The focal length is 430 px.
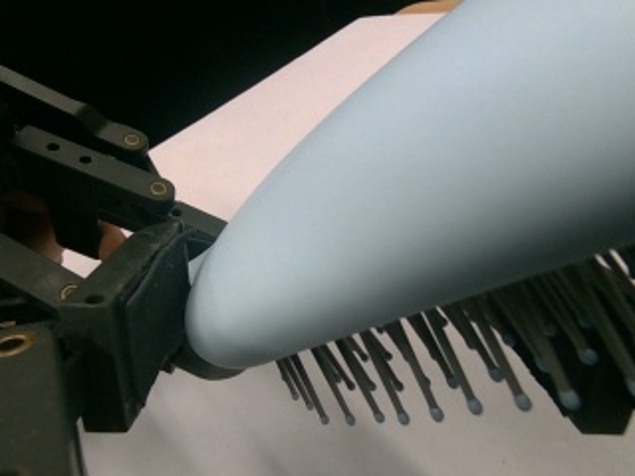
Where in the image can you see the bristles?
(469, 391)

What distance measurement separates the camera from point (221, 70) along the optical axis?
3.384 ft

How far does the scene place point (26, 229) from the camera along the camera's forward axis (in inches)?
6.03

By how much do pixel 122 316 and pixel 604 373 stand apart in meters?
0.08

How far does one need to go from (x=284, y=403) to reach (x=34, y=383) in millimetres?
138

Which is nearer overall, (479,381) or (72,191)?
(72,191)

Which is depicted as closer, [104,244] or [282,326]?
[282,326]

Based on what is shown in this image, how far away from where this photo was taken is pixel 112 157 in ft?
0.46

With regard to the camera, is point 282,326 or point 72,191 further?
point 72,191

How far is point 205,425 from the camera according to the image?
0.604 ft

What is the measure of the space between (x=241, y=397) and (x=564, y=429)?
124mm

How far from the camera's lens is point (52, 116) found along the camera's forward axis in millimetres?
133

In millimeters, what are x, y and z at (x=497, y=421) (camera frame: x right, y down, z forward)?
(61, 63, 150)

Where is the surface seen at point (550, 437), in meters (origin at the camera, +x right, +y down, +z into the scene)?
(0.075, 0.064, 0.141)

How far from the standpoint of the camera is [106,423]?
7.0cm

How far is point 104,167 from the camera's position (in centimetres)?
12.9

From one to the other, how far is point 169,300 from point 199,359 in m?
0.03

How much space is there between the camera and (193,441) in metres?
0.18
